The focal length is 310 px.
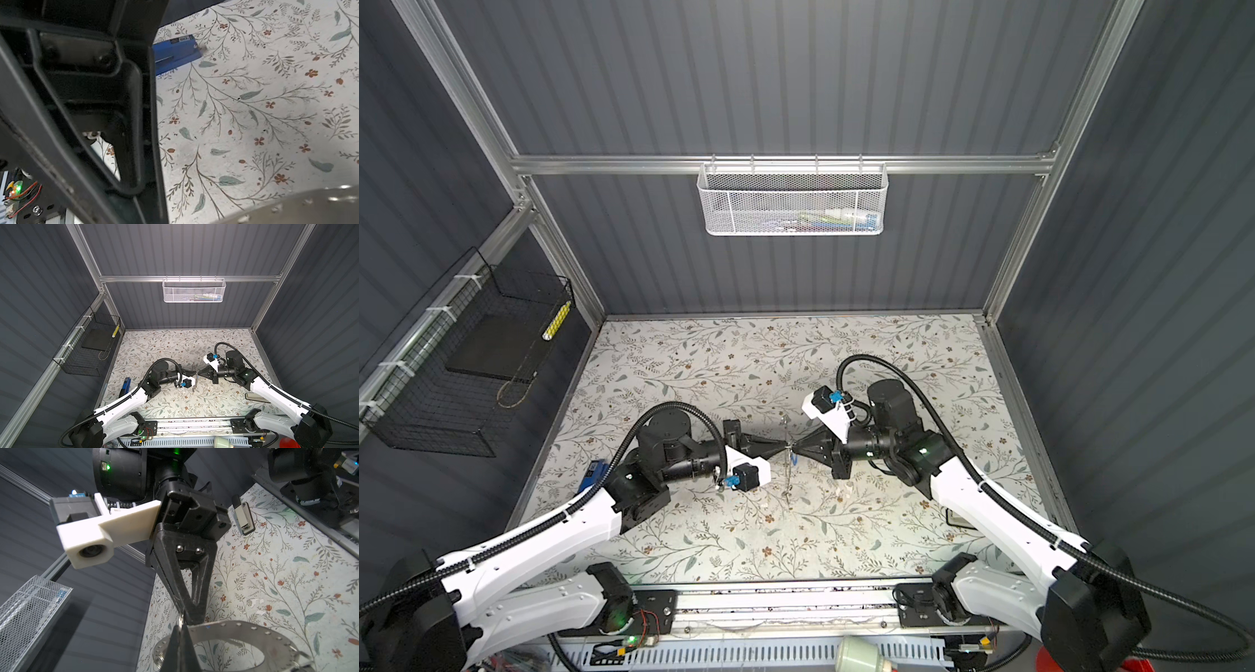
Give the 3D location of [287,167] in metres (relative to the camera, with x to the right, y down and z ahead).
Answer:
(0.125, 0.061, 0.365)

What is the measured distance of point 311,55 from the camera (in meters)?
0.481

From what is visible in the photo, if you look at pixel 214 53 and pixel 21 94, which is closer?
pixel 21 94

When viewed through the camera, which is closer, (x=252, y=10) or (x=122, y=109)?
(x=122, y=109)

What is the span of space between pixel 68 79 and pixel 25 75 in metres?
0.017

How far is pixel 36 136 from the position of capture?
9.4 cm

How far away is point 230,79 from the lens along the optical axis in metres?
0.499

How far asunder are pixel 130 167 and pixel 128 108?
0.026 meters

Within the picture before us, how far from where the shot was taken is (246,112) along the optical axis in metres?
0.441

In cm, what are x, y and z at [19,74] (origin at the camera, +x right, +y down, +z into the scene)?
(-4.9, -1.1, 9.4)

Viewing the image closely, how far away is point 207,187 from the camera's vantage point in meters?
0.376

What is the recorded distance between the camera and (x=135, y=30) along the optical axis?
133mm

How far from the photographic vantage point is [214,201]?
361 millimetres

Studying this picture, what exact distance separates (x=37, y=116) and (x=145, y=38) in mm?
61

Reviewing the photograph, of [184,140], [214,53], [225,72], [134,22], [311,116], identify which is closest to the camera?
[134,22]

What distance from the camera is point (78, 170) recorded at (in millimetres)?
88

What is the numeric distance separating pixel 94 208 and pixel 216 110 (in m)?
0.382

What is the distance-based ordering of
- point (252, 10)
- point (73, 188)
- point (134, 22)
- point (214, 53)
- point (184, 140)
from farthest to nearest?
point (252, 10) → point (214, 53) → point (184, 140) → point (134, 22) → point (73, 188)

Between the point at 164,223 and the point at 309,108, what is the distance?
1.212ft

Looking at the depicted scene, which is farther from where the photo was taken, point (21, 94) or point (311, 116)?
point (311, 116)

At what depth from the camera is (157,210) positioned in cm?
9.3

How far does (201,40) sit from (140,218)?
532 mm

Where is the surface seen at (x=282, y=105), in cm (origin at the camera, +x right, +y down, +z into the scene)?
(14.0, -0.7, 43.1)
